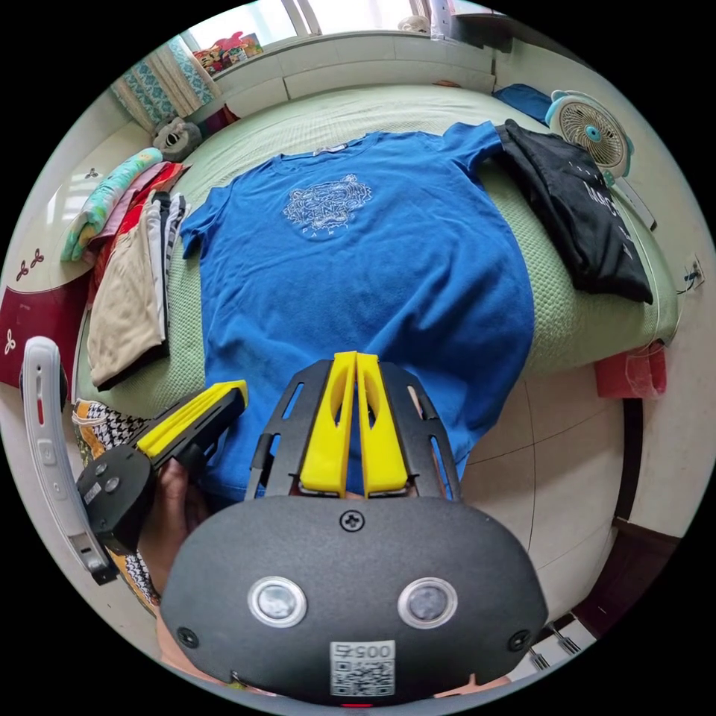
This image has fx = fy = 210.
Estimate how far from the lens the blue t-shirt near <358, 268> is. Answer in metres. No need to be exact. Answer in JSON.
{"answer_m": 0.20}
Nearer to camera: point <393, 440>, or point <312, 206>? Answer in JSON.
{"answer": "point <393, 440>"}
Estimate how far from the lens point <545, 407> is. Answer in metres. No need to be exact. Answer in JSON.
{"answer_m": 0.54}
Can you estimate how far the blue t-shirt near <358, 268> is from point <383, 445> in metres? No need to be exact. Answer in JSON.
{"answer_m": 0.18}
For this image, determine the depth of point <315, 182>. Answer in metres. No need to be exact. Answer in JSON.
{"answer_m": 0.24}
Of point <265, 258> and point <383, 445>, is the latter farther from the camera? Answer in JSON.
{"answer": false}
